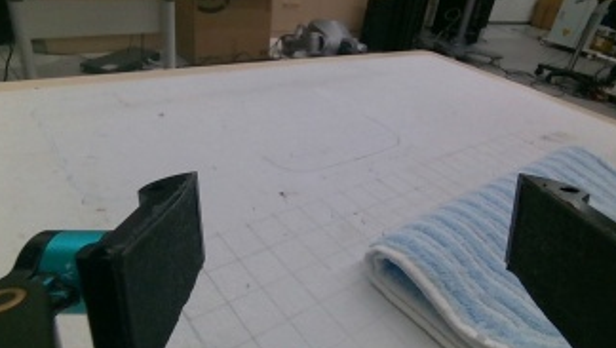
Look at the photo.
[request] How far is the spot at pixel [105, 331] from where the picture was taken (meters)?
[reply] around 0.067 meters
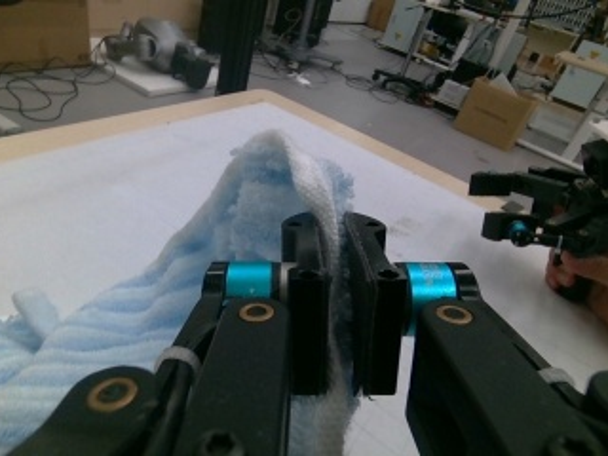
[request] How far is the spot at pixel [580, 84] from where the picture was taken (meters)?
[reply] around 3.384 meters
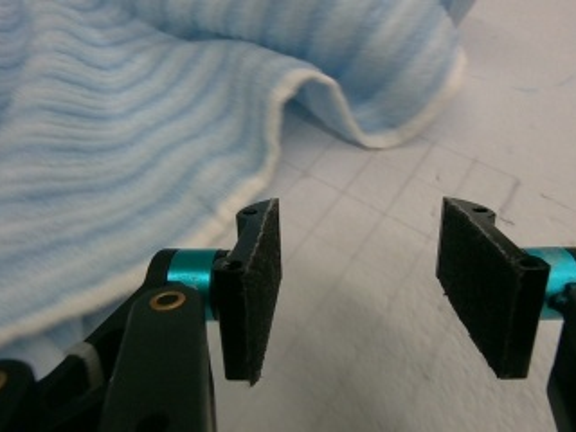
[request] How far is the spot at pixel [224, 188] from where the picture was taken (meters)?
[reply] around 0.166 meters
